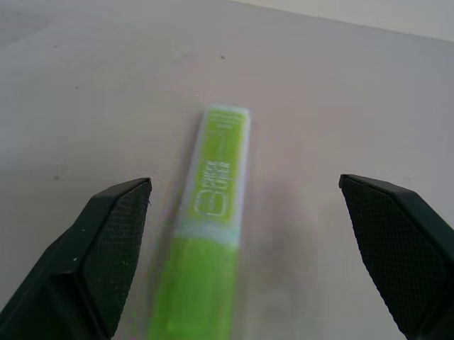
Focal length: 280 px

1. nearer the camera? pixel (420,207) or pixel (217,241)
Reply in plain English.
Checking pixel (420,207) against pixel (217,241), the one with less depth is pixel (420,207).
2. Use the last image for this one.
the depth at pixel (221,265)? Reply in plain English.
The distance from the camera to pixel (221,265) comes out to 10.2 centimeters.
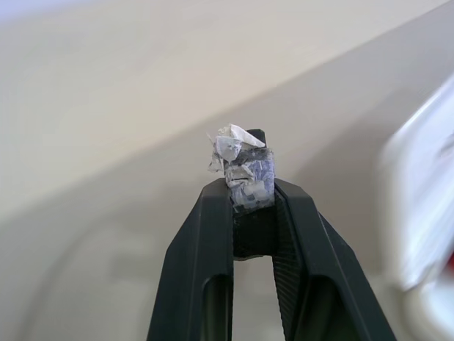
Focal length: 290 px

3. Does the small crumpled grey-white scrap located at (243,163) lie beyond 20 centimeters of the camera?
No.
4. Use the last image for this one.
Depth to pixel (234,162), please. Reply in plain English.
Seen from the camera, pixel (234,162) lies at a depth of 8.7 centimeters.
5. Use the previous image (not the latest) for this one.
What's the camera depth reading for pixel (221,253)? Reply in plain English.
The z-distance from the camera to pixel (221,253) is 10.4 centimeters.
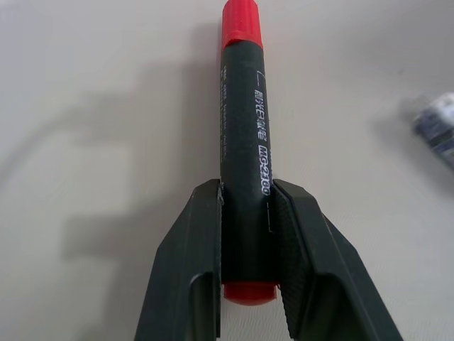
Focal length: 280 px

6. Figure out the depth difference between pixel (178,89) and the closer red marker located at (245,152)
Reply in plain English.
Depth-wise, pixel (178,89) exceeds the red marker located at (245,152) by 3.2 centimeters.
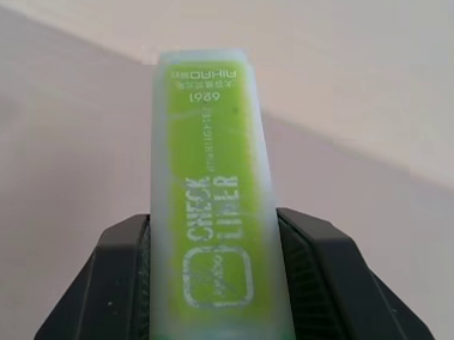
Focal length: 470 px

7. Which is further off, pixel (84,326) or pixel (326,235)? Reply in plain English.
When pixel (84,326) and pixel (326,235) are compared by camera distance, the farther is pixel (326,235).
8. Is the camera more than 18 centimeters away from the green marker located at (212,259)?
No.
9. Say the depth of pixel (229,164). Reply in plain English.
In this image, the depth of pixel (229,164) is roughly 9.8 centimeters.
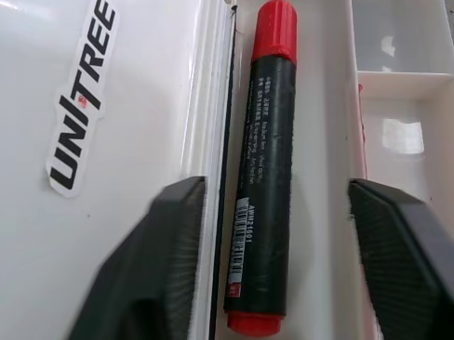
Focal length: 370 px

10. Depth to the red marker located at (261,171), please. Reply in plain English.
From the viewpoint of this photo, the red marker located at (261,171) is 12.1 centimeters away.
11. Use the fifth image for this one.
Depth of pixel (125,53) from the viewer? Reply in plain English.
The distance from the camera to pixel (125,53) comes out to 11.7 centimeters.
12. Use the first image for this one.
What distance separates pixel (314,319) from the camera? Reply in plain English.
The depth at pixel (314,319) is 10.2 centimeters.
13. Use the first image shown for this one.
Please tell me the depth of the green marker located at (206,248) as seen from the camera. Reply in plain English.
Judging by eye, the green marker located at (206,248) is 10.4 centimeters from the camera.
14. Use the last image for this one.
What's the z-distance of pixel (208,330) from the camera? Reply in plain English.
The picture puts pixel (208,330) at a depth of 11.3 centimeters.
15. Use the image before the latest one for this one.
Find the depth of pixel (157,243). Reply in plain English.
The camera sees pixel (157,243) at a depth of 8.4 centimeters.
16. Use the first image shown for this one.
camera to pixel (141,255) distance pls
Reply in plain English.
The distance from the camera to pixel (141,255) comes out to 11.2 centimeters.
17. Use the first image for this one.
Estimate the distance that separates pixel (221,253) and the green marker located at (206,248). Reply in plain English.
Pixel (221,253) and the green marker located at (206,248) sit about 0.6 centimeters from each other.
